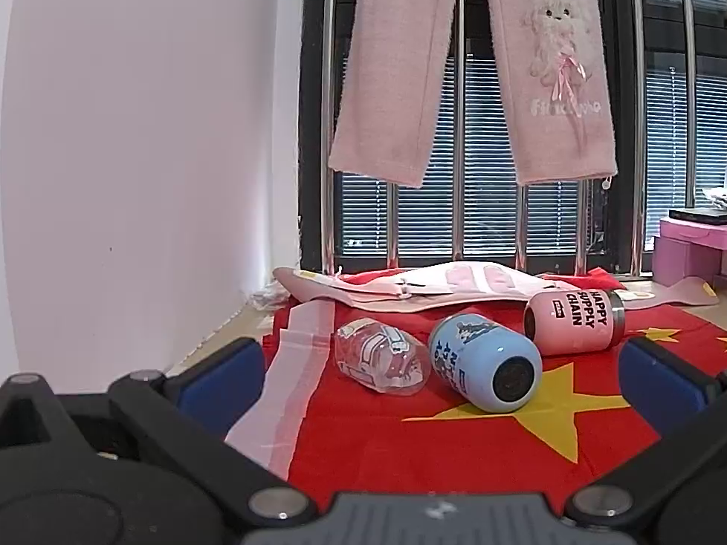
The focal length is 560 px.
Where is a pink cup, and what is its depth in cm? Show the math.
Pixel: (575, 319)
Edges: (574, 289), (574, 354)
Size in the image = 354 - 289 = 65 px
Physical size ~ 8.3 cm
Distance from the camera = focal length * physical size / size in the image = 560 * 8.3 / 65 = 71.5 cm
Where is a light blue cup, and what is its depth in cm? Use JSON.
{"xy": [486, 361], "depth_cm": 50.0}
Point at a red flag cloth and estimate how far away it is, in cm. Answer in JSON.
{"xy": [447, 445], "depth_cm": 44.3}
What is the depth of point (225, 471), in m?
0.066
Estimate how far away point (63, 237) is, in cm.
37.5
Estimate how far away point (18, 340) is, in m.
0.300
